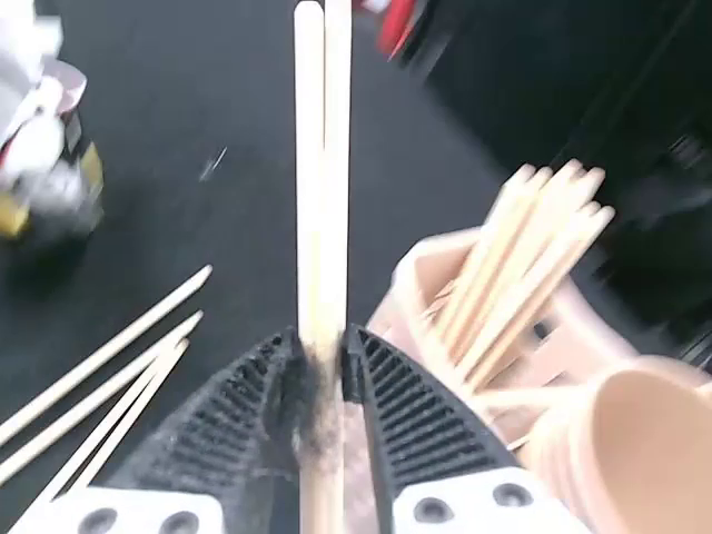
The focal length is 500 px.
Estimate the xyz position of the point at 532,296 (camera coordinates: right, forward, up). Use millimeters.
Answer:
(80, 222, -16)

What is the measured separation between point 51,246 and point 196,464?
27.3cm

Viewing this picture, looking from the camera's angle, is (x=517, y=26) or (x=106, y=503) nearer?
(x=106, y=503)

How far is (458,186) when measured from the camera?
44.7 centimetres

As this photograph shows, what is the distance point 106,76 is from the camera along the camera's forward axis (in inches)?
15.54

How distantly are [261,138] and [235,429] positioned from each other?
1.139 ft

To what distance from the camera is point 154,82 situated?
407 mm

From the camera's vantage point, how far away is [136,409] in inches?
10.74

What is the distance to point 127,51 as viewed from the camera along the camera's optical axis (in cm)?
41.7

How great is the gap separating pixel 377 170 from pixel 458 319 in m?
0.22

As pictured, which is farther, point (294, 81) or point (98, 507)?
point (294, 81)

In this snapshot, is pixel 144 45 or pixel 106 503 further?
pixel 144 45

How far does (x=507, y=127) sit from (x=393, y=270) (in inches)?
21.00

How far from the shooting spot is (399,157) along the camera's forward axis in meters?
0.44

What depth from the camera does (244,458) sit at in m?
0.09

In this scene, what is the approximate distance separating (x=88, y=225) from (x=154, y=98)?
13.4cm

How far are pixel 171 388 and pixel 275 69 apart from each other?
1.005ft

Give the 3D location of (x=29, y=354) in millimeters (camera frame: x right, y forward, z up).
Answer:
(-170, 269, -50)

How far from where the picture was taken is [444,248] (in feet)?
0.70

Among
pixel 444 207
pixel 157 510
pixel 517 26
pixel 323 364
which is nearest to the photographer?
pixel 157 510

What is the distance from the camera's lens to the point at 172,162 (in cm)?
36.9

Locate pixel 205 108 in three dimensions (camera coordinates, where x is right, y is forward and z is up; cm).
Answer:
(-11.6, 40.8, 12.2)

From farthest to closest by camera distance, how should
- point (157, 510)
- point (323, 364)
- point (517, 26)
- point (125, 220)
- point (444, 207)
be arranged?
1. point (517, 26)
2. point (444, 207)
3. point (125, 220)
4. point (323, 364)
5. point (157, 510)
